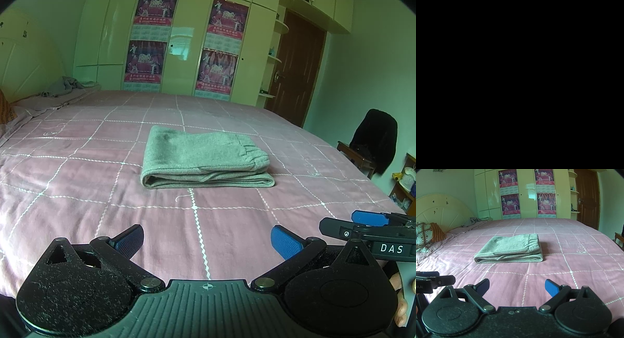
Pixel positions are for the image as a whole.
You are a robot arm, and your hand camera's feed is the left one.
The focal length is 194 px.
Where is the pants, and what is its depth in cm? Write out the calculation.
Location: (205, 162)
Edges: (143, 157), (268, 156)
Span in the image = sqrt((268 - 143)^2 + (157 - 156)^2) = 125 px
True span ≈ 27.1 cm
Distance from the camera = focal length * true span / span in the image = 194 * 27.1 / 125 = 42.1 cm
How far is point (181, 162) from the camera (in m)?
0.386
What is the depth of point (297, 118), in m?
2.595
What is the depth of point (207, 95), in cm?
182.2
